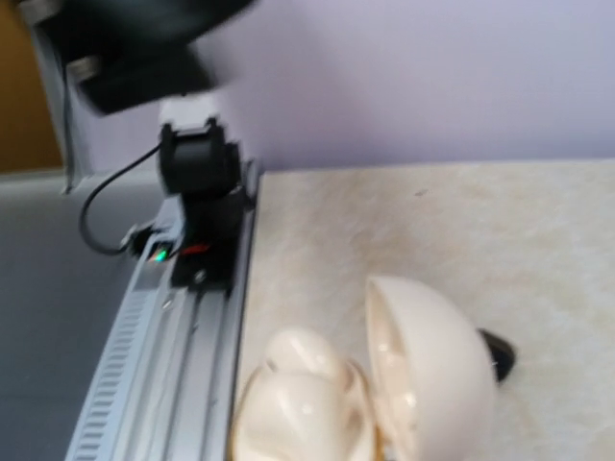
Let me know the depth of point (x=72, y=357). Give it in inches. 17.2
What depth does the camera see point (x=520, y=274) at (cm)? 50.8
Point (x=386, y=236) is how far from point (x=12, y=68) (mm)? 1058
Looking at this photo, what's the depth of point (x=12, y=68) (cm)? 109.2
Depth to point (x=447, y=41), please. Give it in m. 0.679
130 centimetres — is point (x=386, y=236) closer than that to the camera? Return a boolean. True
